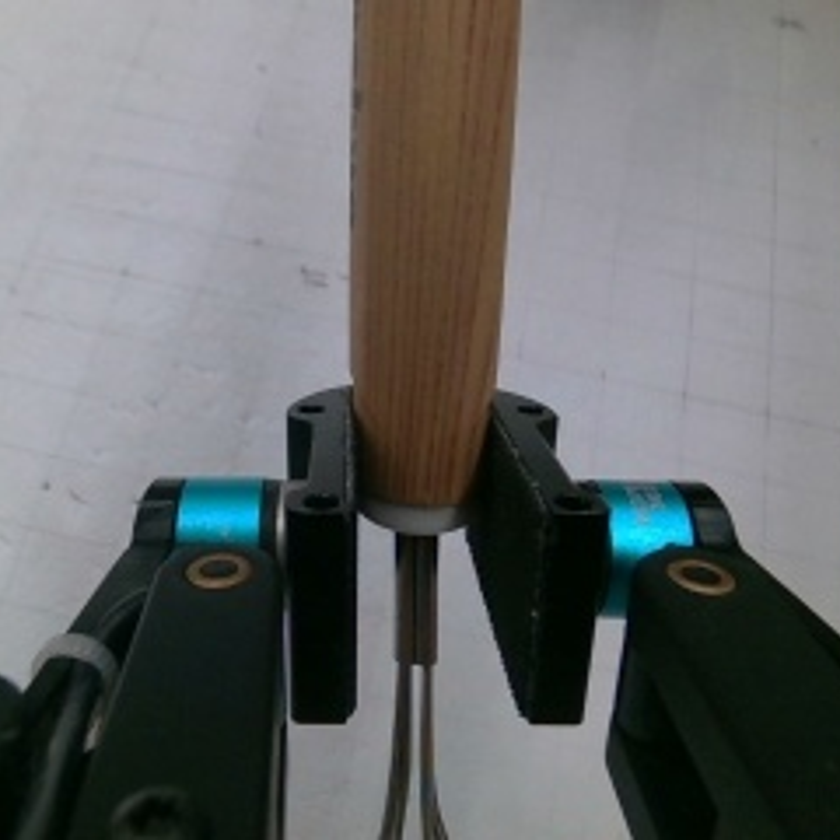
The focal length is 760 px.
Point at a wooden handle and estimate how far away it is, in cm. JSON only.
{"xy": [432, 43], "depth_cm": 7.7}
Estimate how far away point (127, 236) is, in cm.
23.3
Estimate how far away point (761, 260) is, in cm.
23.6
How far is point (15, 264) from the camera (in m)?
0.228
